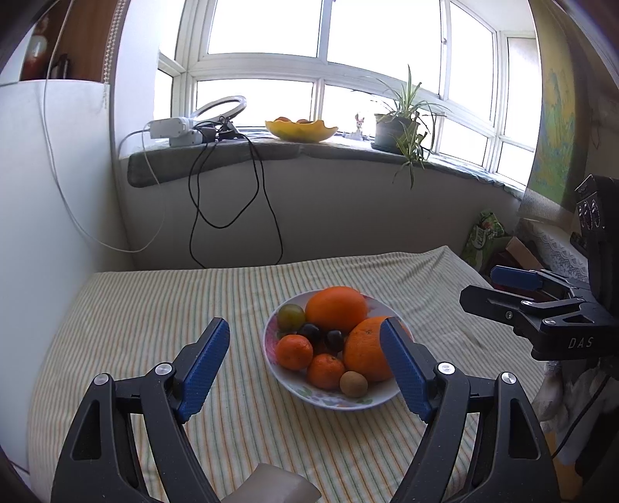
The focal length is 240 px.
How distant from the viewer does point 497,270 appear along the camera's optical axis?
0.603 feet

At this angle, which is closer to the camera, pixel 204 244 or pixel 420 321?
pixel 420 321

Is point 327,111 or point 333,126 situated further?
point 327,111

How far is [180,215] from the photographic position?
0.513 meters

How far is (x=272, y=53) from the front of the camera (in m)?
0.900

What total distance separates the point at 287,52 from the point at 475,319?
1.408 metres

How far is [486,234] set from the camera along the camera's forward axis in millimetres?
712

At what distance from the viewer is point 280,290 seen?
0.370 meters

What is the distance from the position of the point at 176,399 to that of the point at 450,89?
2080mm

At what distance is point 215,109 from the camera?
83.0 cm

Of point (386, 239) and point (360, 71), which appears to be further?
point (360, 71)

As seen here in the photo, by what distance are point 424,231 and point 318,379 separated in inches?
26.83

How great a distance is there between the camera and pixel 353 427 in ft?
0.624

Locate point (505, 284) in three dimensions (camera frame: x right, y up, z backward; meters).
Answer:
(0.203, -0.029, -0.175)

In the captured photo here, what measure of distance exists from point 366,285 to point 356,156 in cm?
33.9

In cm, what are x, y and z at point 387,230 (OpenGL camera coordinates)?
(25.1, 7.9, -68.8)

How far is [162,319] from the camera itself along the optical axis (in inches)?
11.39
